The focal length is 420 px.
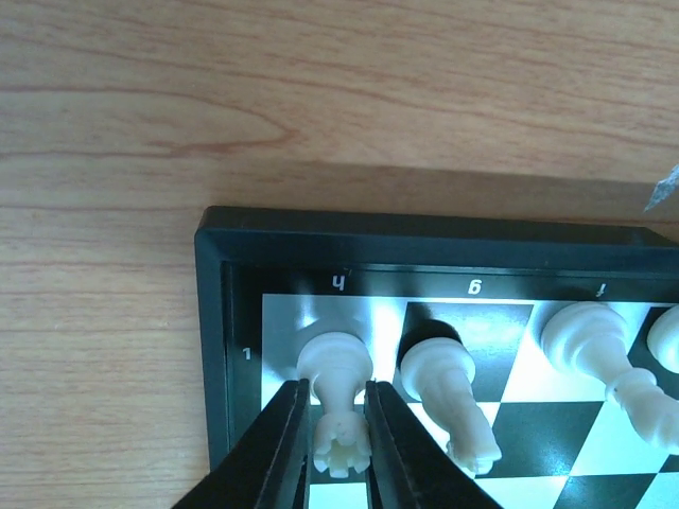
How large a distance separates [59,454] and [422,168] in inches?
5.37

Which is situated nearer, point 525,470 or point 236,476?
point 236,476

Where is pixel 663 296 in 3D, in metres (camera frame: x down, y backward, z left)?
(0.010, -0.102, -0.081)

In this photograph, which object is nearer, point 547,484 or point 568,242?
point 568,242

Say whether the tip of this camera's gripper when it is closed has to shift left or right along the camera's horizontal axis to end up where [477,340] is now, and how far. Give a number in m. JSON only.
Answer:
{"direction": "right", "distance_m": 0.034}

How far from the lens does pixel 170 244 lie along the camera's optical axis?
0.330 feet

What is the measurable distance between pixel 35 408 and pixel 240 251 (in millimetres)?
86

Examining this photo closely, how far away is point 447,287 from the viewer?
94mm

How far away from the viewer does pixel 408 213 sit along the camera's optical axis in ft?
0.340

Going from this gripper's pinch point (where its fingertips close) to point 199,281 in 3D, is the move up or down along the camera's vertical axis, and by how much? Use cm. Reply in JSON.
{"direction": "up", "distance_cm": 2.9}

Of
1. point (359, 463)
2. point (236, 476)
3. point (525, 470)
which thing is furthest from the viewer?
point (525, 470)

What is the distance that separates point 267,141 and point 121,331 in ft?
0.211

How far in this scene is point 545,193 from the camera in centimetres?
10.5

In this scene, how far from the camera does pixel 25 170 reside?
0.090m

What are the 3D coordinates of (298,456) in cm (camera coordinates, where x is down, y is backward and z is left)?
(3.8, -7.8, 0.7)

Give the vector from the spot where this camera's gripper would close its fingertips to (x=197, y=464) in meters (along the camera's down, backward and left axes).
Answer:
(0.034, -0.039, 0.046)

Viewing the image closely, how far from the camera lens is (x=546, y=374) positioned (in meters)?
0.109

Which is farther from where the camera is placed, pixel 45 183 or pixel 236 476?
pixel 45 183

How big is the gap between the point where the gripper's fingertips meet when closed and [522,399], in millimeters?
53

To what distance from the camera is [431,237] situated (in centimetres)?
9.0

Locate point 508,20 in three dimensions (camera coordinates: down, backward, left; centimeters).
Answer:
(-5.0, -8.6, -3.6)

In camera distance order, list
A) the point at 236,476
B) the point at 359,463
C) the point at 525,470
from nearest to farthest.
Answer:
the point at 236,476 < the point at 359,463 < the point at 525,470

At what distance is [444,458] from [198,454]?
0.329ft

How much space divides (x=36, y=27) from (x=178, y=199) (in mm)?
41

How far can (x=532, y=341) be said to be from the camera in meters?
0.104

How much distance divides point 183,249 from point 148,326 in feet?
0.082

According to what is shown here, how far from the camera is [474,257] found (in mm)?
92
